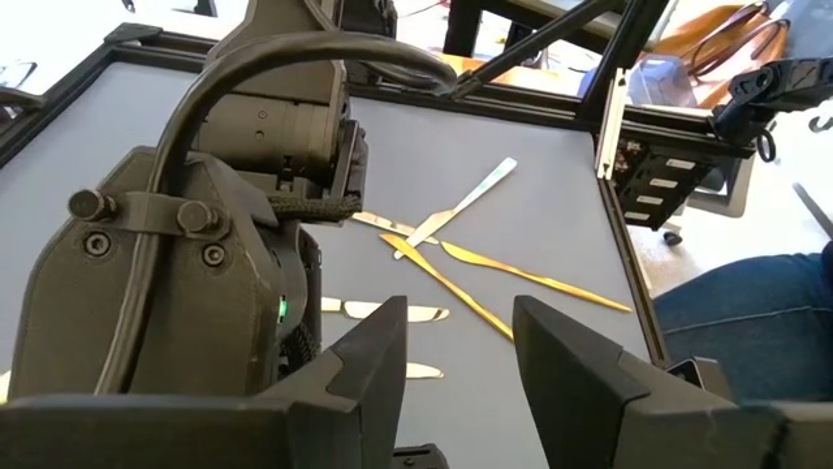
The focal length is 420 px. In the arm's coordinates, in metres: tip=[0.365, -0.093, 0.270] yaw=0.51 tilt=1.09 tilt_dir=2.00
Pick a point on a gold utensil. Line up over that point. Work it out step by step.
Gold utensil: at (392, 239)
Spot straight below the gripper: below the picture
Gap right in the picture: about -0.002 m
Gap up in the picture: about 0.259 m
Picture right, in the arm's axes = (cos(yaw), sin(yaw)) = (cos(0.51), sin(0.51)) = (0.873, 0.488)
Picture up, in the arm's axes = (-sin(yaw), cos(yaw)) = (-0.488, 0.873)
Move = gap right * picture right + gap up * picture up = -0.002 * (0.873, 0.488) + 0.259 * (-0.488, 0.873) = (-0.128, 0.225) m
Goal = tip + move = (0.365, -0.093) + (-0.128, 0.225) = (0.237, 0.132) m
Length of the move = sqrt((-0.128)^2 + 0.225^2) = 0.259 m
Lined up to begin with (within 0.02 m)? 0.259 >= 0.02, so no
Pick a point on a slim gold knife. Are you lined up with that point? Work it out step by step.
Slim gold knife: at (435, 222)
Spot straight below the gripper: below the picture
Gap right in the picture: about 0.047 m
Gap up in the picture: about 0.290 m
Picture right, in the arm's axes = (cos(yaw), sin(yaw)) = (cos(0.51), sin(0.51)) = (0.873, 0.488)
Picture up, in the arm's axes = (-sin(yaw), cos(yaw)) = (-0.488, 0.873)
Move = gap right * picture right + gap up * picture up = 0.047 * (0.873, 0.488) + 0.290 * (-0.488, 0.873) = (-0.100, 0.276) m
Goal = tip + move = (0.365, -0.093) + (-0.100, 0.276) = (0.265, 0.183) m
Length of the move = sqrt((-0.100)^2 + 0.276^2) = 0.294 m
Lined up (within 0.02 m)? 0.294 >= 0.02, so no
